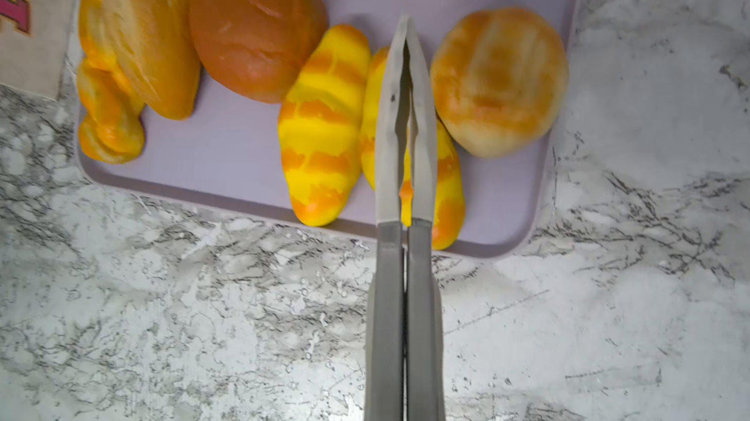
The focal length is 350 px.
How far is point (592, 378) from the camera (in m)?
0.232
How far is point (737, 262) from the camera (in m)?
0.212
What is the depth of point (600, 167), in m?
0.225
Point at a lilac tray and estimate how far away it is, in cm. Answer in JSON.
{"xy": [209, 161], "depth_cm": 27.9}
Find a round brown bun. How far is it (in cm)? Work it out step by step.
Pixel: (257, 15)
Edges: (190, 34), (323, 34)
Size in pixels = 323 − 190 = 133 px
Physical size ≈ 8.6 cm
Distance = focal length × physical size ÷ size in pixels = 350 × 8.6 ÷ 133 = 22.6 cm
